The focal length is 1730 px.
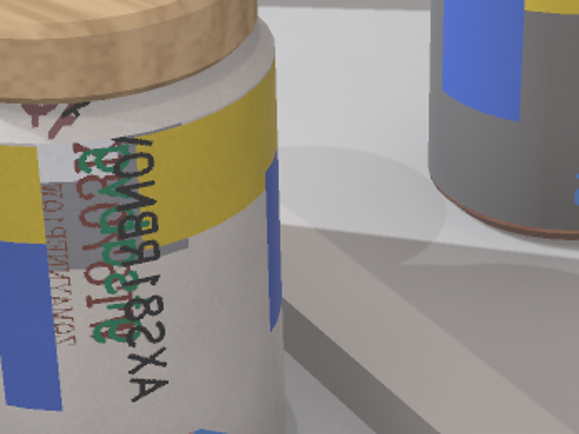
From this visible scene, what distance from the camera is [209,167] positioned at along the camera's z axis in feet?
1.004

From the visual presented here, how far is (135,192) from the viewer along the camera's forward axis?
29.9 cm

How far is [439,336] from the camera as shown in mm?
380

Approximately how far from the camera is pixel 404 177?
0.445 m

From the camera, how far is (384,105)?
482 millimetres

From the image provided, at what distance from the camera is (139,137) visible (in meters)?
0.295

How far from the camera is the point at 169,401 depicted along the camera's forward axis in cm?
32.2

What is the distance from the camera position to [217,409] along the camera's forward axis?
1.086 feet
